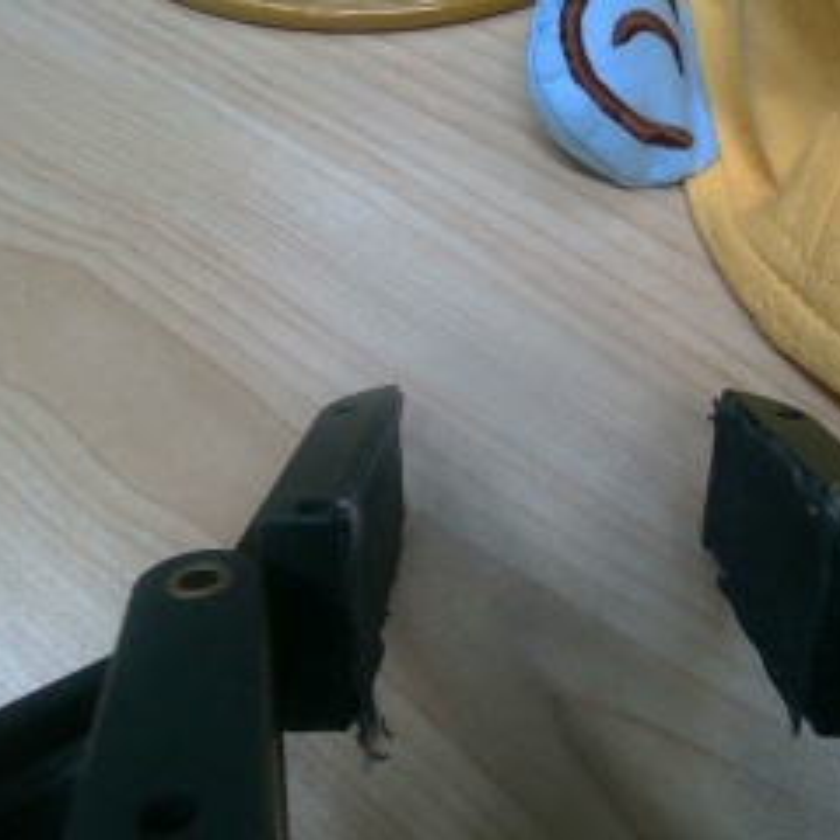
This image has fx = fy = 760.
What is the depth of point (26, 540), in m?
0.110
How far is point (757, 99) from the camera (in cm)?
13.0
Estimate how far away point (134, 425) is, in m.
0.119
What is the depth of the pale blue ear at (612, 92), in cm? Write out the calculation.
Real span ≈ 3.0 cm
Endpoints: (533, 92), (701, 92)
Apparent span = 701 − 533 = 168 px
Distance from the camera = focal length × real span / apparent span = 760 × 3.0 / 168 = 13.6 cm
